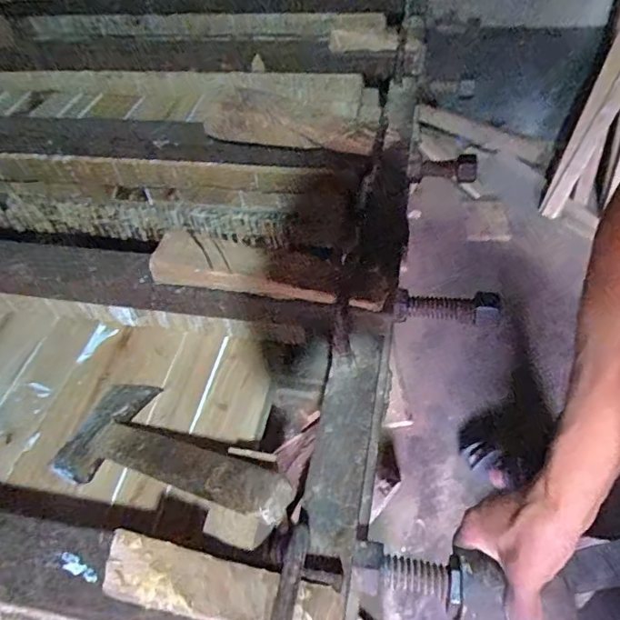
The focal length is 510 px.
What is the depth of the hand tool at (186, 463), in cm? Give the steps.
Edges: (63, 445), (293, 493)
Real size parallel to the image plane ≈ 21.6 cm
Apparent size = √((293 - 63)² + (493 - 445)²) = 235 px
Depth = focal length · real size / apparent size = 510 · 21.6 / 235 = 46.9 cm
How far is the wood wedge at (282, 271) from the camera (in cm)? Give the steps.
Edges: (150, 255), (385, 285)
Real size parallel to the image plane ≈ 25.7 cm
Apparent size = √((385 - 150)² + (285 - 255)²) = 237 px
Depth = focal length · real size / apparent size = 510 · 25.7 / 237 = 55.3 cm
